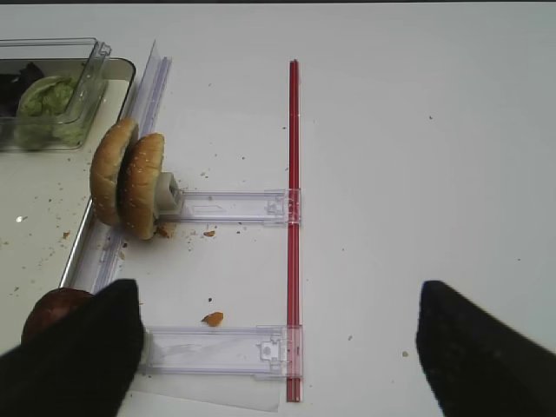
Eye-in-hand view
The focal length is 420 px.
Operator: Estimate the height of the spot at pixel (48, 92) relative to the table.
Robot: 1.0 inches.
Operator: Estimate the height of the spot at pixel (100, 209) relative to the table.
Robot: 2.3 inches.
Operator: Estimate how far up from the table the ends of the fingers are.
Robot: 8.7 inches.
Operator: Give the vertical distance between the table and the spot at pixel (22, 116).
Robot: 0.9 inches.
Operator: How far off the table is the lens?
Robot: 13.3 inches.
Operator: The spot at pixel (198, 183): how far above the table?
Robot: 0.0 inches.
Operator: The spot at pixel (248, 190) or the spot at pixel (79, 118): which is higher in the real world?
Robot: The spot at pixel (79, 118).
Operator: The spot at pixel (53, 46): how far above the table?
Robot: 1.5 inches.
